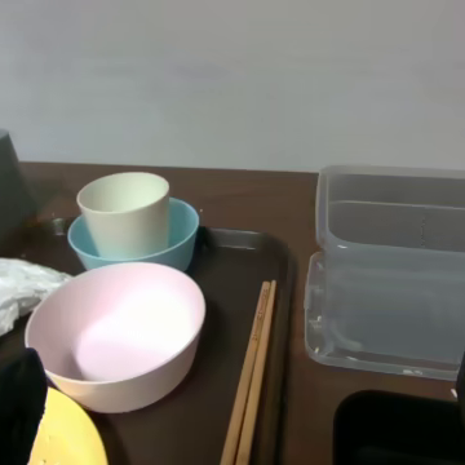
<question>will need to grip the bowl at [113, 328], how wide is it
Report lengths in inches. Round it.</question>
<answer>5</answer>
